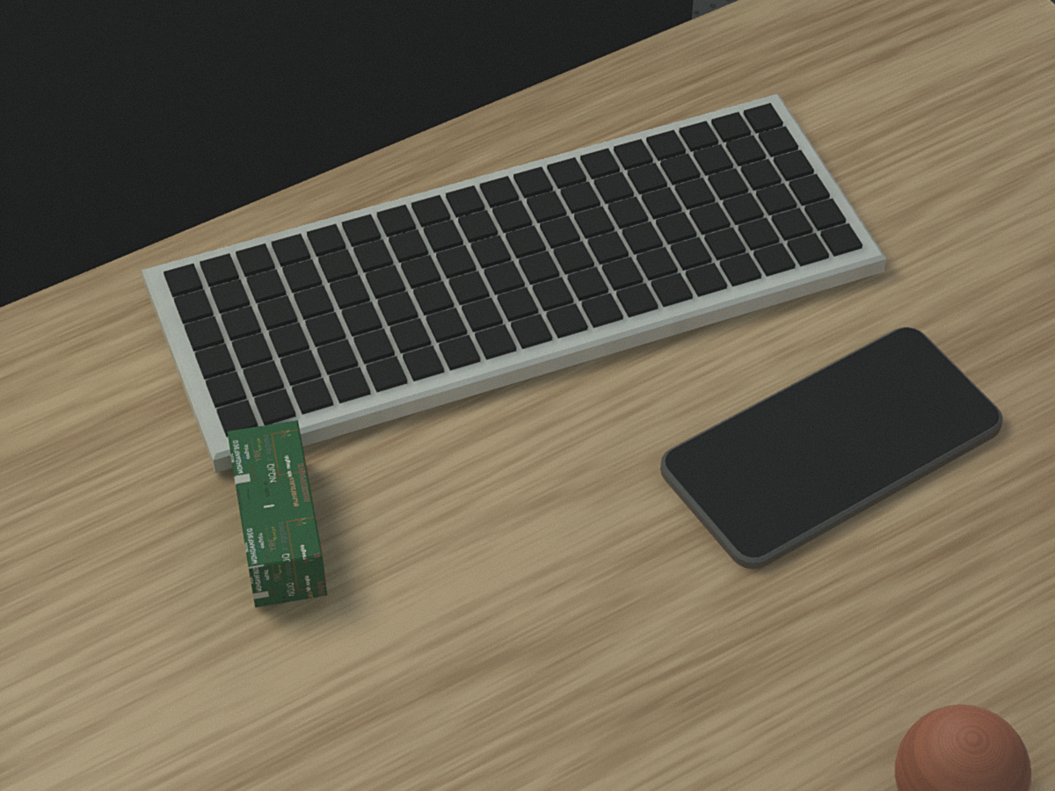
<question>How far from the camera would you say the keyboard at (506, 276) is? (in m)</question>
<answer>1.140 m.</answer>
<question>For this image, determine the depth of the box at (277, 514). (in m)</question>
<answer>1.027 m.</answer>
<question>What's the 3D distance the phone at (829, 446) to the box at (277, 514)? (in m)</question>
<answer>0.267 m.</answer>
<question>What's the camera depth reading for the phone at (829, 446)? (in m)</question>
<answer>1.084 m.</answer>
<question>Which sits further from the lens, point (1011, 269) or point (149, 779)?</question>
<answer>Point (1011, 269).</answer>
